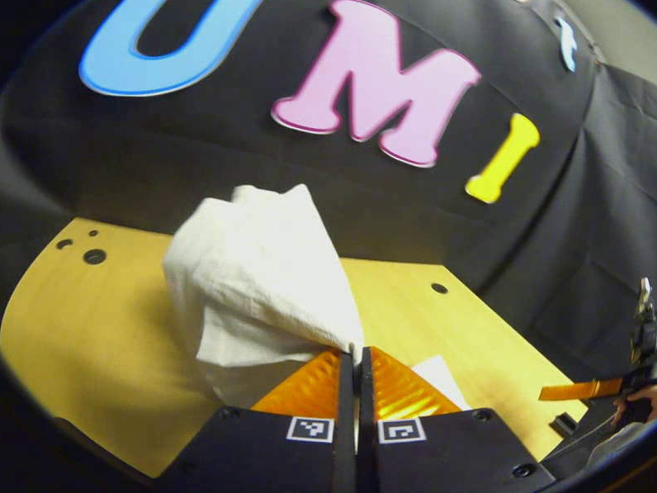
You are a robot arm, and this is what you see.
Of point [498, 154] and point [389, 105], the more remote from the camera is point [498, 154].
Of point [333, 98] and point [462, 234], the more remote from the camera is point [462, 234].
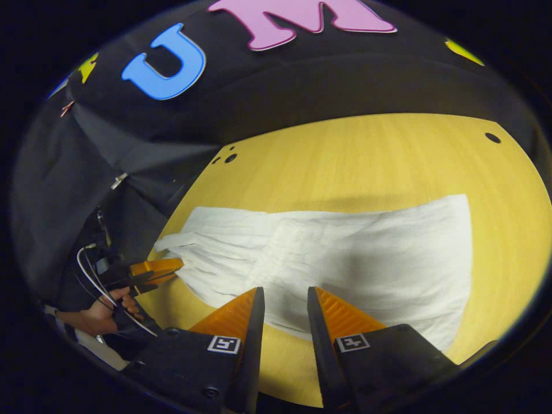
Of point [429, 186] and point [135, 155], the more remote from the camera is point [135, 155].
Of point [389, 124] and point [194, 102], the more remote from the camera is point [194, 102].
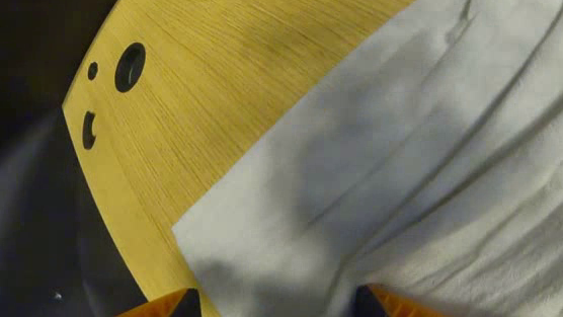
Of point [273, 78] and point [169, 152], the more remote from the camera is point [169, 152].
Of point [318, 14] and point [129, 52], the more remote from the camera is point [129, 52].
